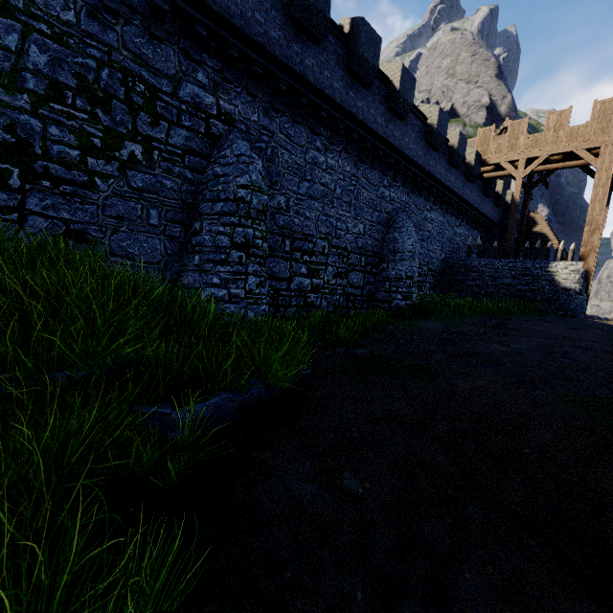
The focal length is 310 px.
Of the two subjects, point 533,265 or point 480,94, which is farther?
point 480,94

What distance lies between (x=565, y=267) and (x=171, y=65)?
69.3ft

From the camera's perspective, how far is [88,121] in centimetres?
718

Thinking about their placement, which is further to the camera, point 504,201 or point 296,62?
point 504,201

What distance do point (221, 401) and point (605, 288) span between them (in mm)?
75981

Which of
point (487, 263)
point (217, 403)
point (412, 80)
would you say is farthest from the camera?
point (487, 263)

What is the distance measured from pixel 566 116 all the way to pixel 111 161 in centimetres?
2414

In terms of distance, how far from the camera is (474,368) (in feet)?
25.3

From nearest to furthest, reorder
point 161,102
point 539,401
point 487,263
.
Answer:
1. point 539,401
2. point 161,102
3. point 487,263

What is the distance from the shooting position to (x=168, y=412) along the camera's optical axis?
3666mm

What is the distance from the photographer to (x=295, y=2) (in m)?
9.57

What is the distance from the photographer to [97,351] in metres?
3.30

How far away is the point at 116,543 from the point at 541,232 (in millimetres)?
34823

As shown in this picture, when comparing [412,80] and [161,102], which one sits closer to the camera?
[161,102]

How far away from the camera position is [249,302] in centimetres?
895

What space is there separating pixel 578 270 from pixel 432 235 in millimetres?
8074

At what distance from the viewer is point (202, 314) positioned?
508cm

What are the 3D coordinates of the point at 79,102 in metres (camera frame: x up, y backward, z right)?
(4.68, -7.02, -5.21)

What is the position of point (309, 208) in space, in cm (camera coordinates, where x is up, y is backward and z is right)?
(397, -1238, 14)

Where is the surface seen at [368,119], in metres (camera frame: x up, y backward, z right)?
(8.11, -13.27, 2.68)

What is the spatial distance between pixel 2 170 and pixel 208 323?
583 cm

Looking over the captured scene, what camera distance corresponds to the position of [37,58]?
6.46 meters

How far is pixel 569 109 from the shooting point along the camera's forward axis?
59.3 ft
